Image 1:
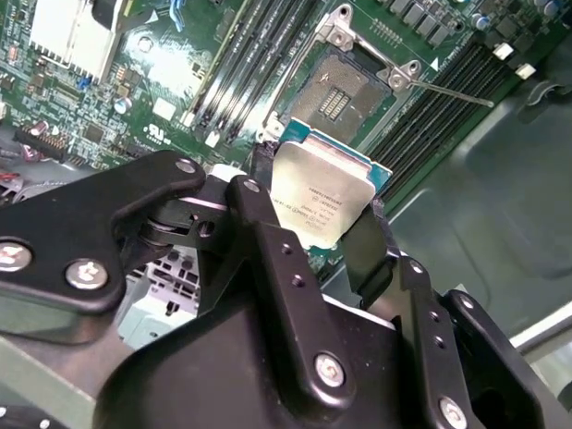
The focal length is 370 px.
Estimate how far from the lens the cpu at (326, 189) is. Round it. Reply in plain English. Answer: Relative to the camera, the cpu at (326, 189) sits at a depth of 0.15 meters.
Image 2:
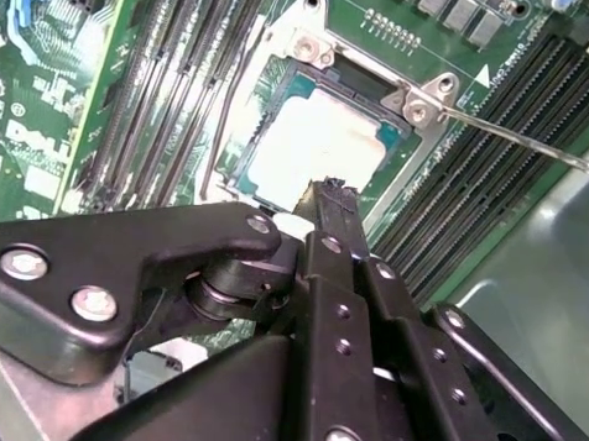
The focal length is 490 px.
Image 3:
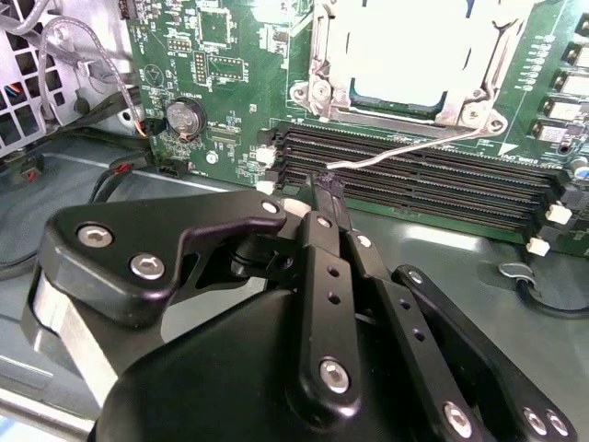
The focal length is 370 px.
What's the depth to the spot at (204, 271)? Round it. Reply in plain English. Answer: The distance from the camera to the spot at (204, 271) is 0.10 meters.
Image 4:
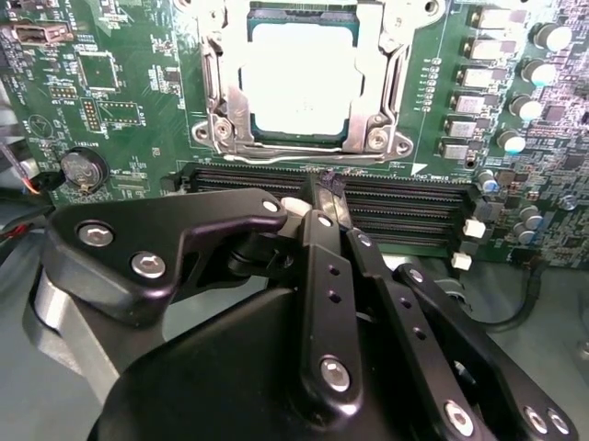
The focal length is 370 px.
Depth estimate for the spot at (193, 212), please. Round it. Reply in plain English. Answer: The distance from the camera to the spot at (193, 212) is 0.09 meters.
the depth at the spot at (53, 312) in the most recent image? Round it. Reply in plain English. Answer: The spot at (53, 312) in the most recent image is at a depth of 0.07 meters.
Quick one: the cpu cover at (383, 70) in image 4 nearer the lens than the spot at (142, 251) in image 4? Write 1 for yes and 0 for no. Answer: 0
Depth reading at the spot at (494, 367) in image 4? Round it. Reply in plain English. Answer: Looking through the camera, the spot at (494, 367) in image 4 is about 0.09 meters away.
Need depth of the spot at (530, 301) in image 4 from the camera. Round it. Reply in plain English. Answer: The distance between the lens and the spot at (530, 301) in image 4 is 0.17 meters.
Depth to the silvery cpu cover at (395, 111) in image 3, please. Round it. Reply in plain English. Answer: The silvery cpu cover at (395, 111) in image 3 lies at roughly 0.17 meters from the camera.
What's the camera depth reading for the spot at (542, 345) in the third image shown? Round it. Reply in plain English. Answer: The distance from the camera to the spot at (542, 345) in the third image shown is 0.15 meters.
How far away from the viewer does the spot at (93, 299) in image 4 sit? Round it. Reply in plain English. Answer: The spot at (93, 299) in image 4 lies at roughly 0.07 meters from the camera.
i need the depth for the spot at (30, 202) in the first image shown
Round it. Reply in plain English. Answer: The spot at (30, 202) in the first image shown sits 0.07 meters from the camera.
